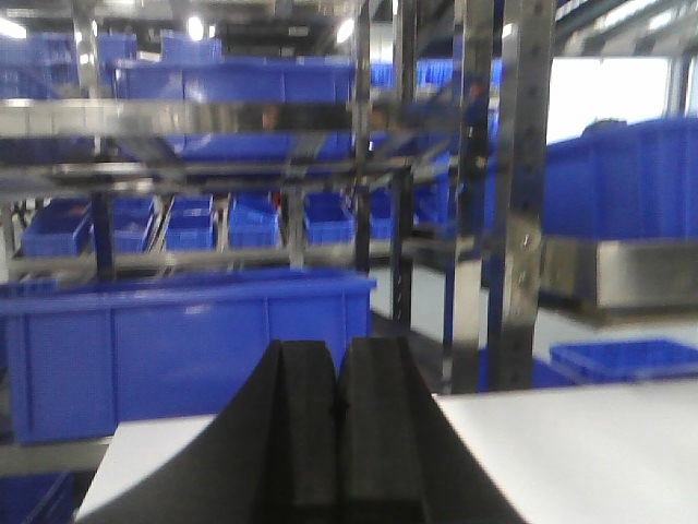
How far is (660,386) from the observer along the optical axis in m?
0.675

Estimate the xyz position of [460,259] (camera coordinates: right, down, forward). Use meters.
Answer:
(0.166, 0.027, 0.717)

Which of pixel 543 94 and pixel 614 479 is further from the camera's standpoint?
pixel 543 94

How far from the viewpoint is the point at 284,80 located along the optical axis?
103.4 centimetres

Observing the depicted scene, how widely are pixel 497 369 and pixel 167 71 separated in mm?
770

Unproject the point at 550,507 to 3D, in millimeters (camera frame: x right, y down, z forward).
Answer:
(179, 224, 454)

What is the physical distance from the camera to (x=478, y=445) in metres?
0.546

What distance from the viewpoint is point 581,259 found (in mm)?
664

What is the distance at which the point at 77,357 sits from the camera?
656 millimetres

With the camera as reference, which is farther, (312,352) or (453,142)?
(453,142)

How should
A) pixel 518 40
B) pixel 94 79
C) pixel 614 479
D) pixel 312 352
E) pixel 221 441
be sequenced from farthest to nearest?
pixel 94 79 > pixel 518 40 > pixel 614 479 > pixel 312 352 > pixel 221 441

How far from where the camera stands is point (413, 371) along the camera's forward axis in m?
0.101

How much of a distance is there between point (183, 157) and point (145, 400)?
480 millimetres

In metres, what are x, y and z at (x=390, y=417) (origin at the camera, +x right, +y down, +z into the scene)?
(0.009, 0.029, 0.086)

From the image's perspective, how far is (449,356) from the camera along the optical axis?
0.754 m

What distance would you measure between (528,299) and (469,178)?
0.671 feet

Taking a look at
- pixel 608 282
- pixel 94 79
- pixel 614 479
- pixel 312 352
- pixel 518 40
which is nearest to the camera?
pixel 312 352

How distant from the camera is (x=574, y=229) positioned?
0.831 meters

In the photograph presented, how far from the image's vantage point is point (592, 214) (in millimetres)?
778

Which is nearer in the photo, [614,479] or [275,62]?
[614,479]

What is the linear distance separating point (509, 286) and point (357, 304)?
0.225m

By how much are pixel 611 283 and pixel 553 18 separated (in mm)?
342

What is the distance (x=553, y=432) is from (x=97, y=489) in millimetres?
449
